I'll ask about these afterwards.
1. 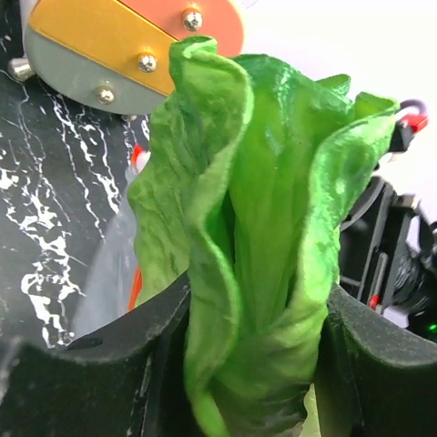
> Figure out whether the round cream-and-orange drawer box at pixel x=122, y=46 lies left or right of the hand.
left
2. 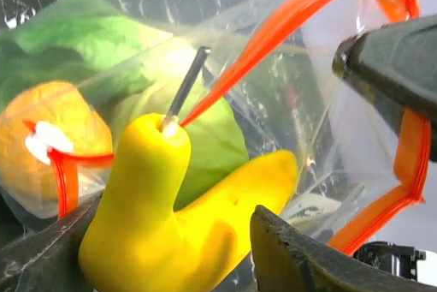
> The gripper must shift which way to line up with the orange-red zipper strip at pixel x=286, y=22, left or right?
right
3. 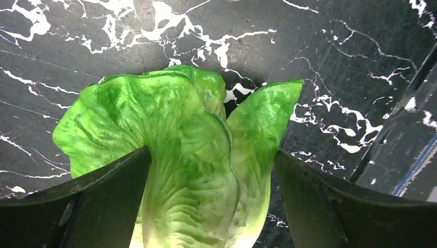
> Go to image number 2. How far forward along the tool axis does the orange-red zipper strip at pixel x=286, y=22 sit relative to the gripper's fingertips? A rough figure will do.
0.03 m
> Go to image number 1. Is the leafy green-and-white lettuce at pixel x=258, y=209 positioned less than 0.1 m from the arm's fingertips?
yep
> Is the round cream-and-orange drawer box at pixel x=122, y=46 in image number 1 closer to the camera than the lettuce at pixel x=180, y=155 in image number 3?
nope
